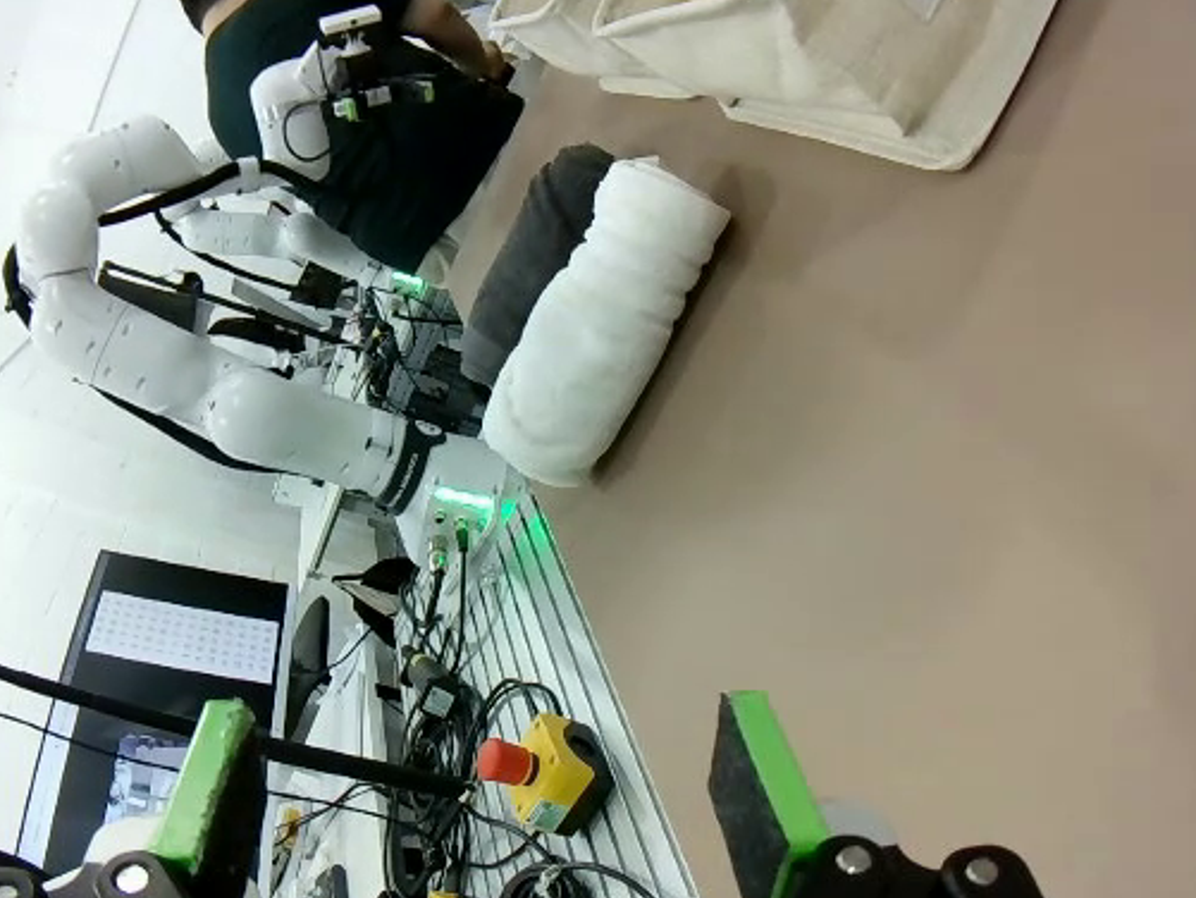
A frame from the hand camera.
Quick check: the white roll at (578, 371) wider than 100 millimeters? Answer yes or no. No
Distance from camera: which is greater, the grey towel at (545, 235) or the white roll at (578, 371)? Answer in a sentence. My answer is the grey towel.
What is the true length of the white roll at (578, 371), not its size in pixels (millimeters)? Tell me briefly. 206 millimeters end to end.
